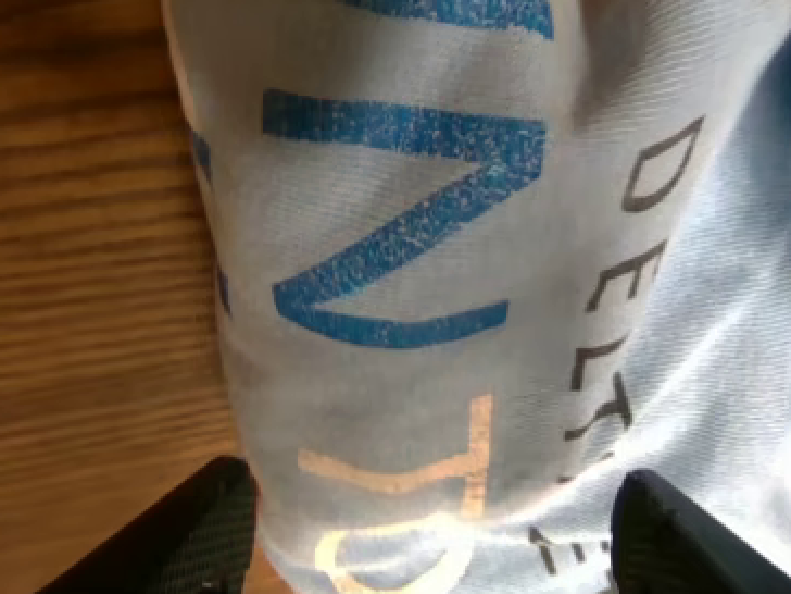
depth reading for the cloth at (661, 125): 8.6 centimetres
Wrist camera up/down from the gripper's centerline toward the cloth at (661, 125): up
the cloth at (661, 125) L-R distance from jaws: 2.8 centimetres right
